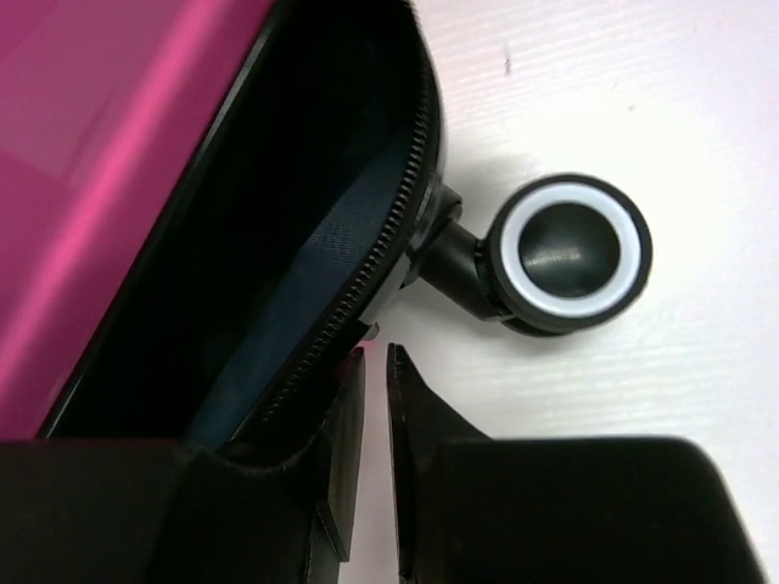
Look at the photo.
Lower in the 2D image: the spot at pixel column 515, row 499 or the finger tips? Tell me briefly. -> In the 2D image, the spot at pixel column 515, row 499 appears lower than the finger tips.
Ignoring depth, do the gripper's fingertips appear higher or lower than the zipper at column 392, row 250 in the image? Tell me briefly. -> The gripper's fingertips are lower in the image.
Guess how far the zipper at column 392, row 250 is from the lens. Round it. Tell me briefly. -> In camera coordinates, the zipper at column 392, row 250 has a depth of 12 cm.
